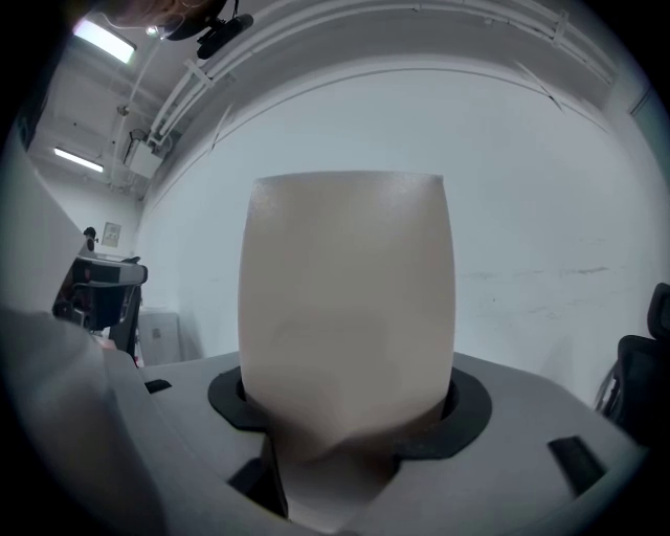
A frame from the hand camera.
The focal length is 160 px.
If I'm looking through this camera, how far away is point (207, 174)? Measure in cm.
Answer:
Around 82.8 centimeters.
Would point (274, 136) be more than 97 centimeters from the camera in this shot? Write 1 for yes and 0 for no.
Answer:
0
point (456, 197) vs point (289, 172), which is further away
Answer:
Point (289, 172).
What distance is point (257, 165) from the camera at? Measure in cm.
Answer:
Around 64.2 centimeters.
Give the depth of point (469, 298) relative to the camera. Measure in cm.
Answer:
Around 32.8 centimeters.
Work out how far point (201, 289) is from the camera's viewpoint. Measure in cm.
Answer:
Around 67.9 centimeters.
